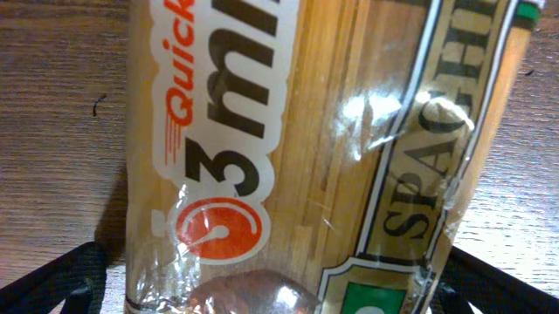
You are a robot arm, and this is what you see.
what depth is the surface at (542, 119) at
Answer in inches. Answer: about 3.4 inches
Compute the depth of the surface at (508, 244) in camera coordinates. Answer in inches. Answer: about 3.9 inches
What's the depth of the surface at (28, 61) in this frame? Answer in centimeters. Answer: about 8.1 centimeters
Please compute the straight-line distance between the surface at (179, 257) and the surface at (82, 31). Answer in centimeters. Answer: about 6.9 centimeters
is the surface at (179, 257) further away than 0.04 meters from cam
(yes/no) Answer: yes
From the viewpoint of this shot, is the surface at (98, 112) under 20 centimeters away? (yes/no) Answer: yes
